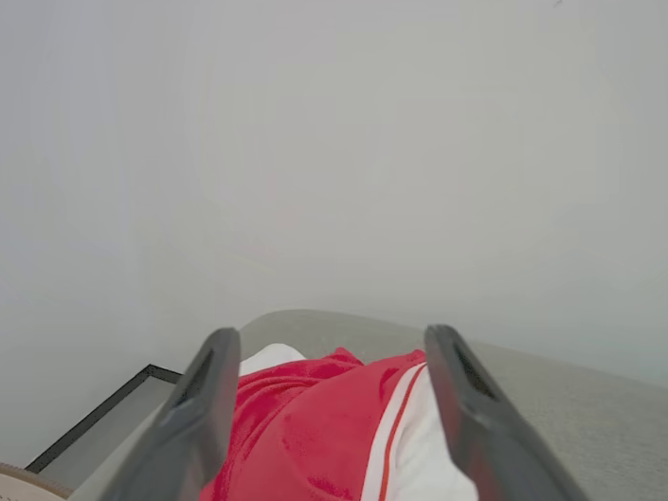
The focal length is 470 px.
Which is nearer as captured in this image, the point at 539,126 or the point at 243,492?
the point at 243,492

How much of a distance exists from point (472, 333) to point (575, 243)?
0.557 ft

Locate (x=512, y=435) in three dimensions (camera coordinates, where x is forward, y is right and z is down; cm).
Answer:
(7.0, 2.7, 2.9)

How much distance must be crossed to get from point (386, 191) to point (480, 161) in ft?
0.378

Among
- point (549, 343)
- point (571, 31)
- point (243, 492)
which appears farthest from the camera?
point (549, 343)

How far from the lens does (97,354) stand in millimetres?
777

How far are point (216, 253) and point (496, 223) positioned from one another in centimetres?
39.5

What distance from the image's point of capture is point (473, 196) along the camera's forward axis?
0.548m

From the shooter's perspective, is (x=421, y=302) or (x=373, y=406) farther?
(x=421, y=302)

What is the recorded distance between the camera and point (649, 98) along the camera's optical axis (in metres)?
0.463

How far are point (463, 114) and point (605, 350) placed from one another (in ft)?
1.120

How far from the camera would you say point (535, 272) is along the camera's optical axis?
0.559 m

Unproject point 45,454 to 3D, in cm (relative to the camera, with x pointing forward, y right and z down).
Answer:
(72.8, -47.0, 33.1)

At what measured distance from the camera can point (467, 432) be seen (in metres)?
0.077

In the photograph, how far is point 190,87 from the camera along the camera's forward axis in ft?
1.970

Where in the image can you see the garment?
[317, 492]

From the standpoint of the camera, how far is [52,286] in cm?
66.6

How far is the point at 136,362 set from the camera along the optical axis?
876mm
